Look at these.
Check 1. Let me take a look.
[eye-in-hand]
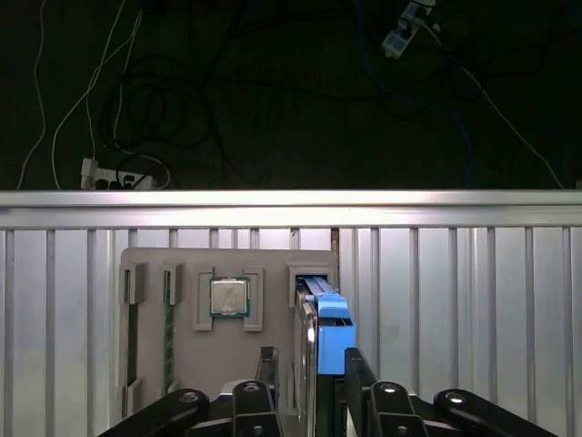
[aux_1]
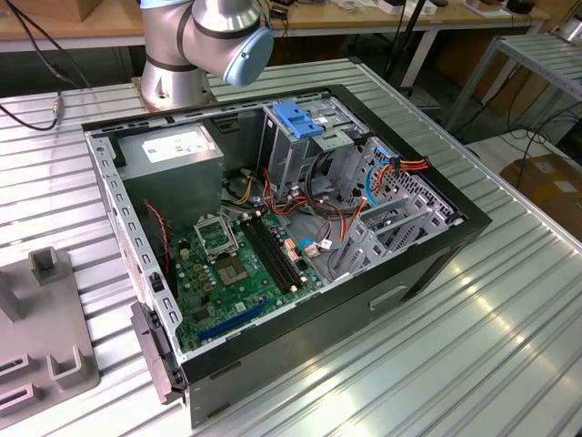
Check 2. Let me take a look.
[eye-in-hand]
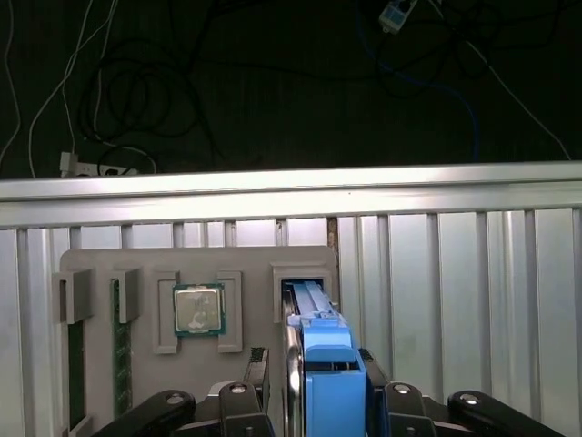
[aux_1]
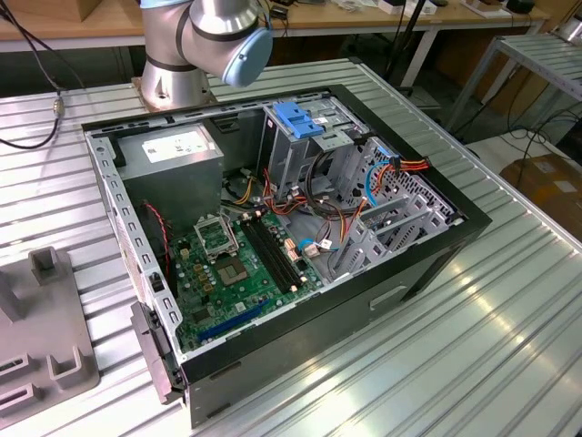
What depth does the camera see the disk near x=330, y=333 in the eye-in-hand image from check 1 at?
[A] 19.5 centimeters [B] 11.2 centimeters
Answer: A
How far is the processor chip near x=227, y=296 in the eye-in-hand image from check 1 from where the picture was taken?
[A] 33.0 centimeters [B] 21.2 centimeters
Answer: A
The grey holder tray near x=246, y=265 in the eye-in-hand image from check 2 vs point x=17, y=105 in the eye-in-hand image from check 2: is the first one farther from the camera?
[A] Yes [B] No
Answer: B
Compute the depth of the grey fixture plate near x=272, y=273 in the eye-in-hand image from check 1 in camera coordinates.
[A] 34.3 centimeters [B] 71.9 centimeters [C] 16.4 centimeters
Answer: A
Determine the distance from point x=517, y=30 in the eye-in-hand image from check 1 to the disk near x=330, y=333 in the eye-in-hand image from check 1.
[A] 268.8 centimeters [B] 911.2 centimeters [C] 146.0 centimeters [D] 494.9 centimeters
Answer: C
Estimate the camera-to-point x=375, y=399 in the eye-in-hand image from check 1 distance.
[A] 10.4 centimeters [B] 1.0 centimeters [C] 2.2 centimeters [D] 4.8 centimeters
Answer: A
